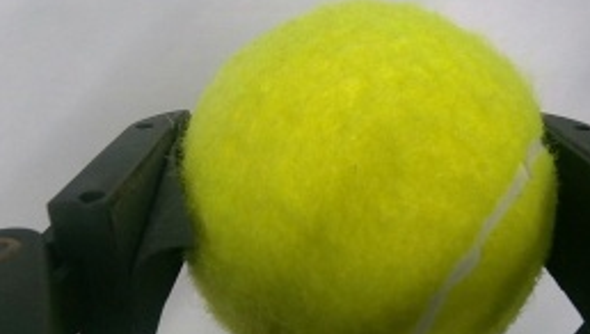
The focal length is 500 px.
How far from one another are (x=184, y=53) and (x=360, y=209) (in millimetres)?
134

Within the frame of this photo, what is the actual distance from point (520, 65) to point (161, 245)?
0.540 ft

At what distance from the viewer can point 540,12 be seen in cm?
18.7

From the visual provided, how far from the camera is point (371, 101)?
0.212ft

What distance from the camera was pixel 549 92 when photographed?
0.19 m

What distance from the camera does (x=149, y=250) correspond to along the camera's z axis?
79mm

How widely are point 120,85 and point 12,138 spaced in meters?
0.04

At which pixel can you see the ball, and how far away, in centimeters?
(369,186), 6.4 centimeters

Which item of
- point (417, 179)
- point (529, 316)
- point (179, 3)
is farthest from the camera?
point (529, 316)

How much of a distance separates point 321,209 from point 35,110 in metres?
0.15

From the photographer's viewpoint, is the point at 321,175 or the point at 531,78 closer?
the point at 321,175

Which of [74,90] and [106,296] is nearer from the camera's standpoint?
[106,296]

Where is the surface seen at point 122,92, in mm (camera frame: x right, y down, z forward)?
(-61, -26, 182)

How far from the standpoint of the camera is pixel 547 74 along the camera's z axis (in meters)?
0.19

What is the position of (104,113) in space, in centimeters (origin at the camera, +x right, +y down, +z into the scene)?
(-6.7, -1.9, 18.3)

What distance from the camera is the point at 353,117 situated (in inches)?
2.53

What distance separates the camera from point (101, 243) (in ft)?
0.24

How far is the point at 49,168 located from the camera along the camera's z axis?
0.605ft
